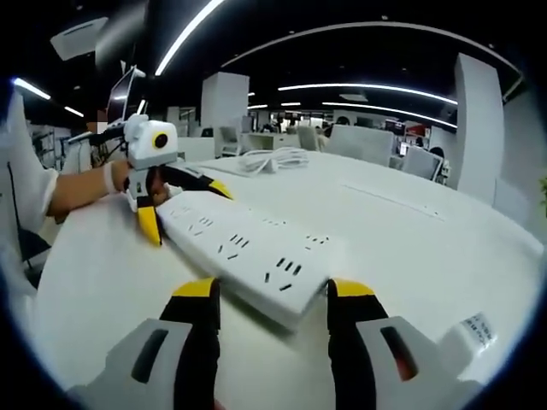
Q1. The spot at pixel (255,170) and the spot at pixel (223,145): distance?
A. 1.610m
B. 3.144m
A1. B

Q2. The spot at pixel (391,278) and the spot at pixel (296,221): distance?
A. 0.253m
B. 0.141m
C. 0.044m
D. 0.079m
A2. B

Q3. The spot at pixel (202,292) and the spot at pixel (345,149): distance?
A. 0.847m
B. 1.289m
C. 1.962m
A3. B

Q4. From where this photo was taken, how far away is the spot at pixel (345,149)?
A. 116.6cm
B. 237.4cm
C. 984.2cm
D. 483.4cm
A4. A

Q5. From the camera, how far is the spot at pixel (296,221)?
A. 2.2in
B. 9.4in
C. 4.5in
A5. B

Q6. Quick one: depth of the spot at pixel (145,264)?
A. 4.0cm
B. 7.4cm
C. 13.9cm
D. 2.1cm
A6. C

